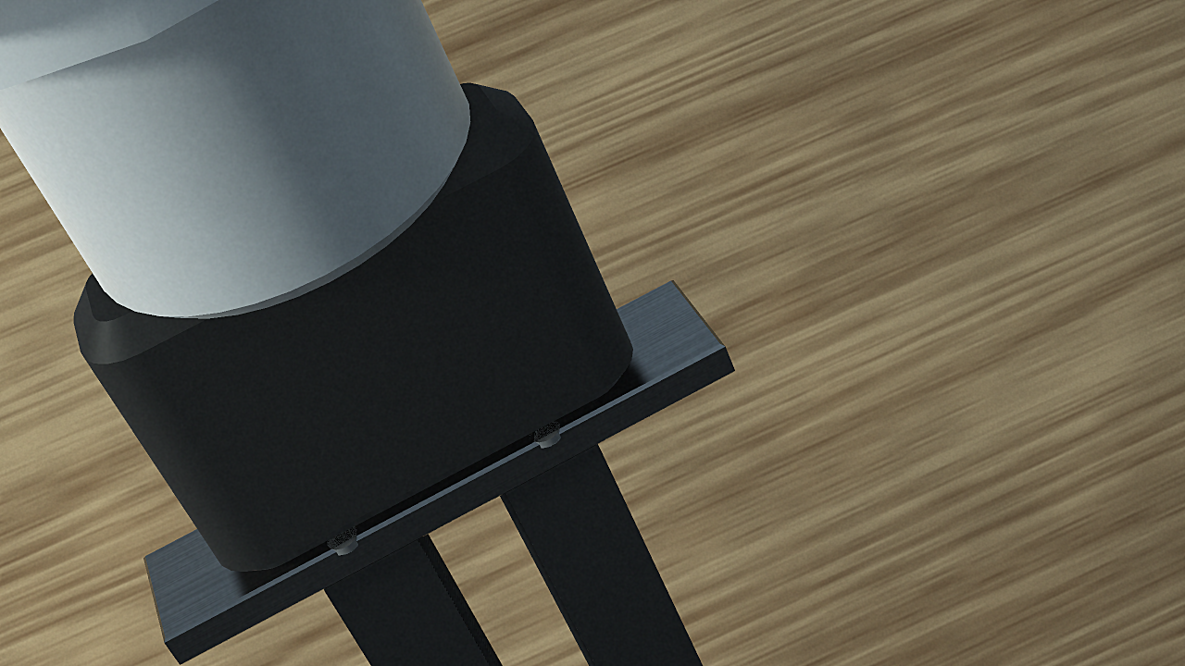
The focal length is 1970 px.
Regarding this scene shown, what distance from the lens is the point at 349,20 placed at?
239 millimetres

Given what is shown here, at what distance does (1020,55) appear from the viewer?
0.695 metres

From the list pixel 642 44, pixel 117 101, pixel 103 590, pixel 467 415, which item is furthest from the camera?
pixel 642 44

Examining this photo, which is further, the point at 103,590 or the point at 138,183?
the point at 103,590

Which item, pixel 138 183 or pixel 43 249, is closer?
pixel 138 183

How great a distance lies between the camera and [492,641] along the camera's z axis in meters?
0.636

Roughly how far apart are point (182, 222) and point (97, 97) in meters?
0.019

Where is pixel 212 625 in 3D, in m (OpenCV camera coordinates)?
(-0.056, 0.043, 0.290)

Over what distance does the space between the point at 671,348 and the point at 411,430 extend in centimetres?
4.3

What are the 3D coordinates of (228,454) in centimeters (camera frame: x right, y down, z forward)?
(-5.1, 1.7, 27.5)

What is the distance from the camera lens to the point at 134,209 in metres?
0.241

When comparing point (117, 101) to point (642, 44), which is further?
point (642, 44)

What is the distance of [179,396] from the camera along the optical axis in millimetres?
268

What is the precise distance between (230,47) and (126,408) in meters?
0.063

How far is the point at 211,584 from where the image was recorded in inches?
11.61

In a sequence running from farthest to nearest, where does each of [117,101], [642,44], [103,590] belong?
1. [642,44]
2. [103,590]
3. [117,101]

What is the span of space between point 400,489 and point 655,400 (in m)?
0.041

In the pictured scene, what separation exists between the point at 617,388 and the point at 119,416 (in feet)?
1.293

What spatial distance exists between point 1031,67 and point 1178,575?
7.25 inches

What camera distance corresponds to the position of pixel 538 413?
290 mm

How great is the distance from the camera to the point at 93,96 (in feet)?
0.757

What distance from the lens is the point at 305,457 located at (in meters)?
0.280

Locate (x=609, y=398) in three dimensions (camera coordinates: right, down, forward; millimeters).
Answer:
(3, 10, 296)
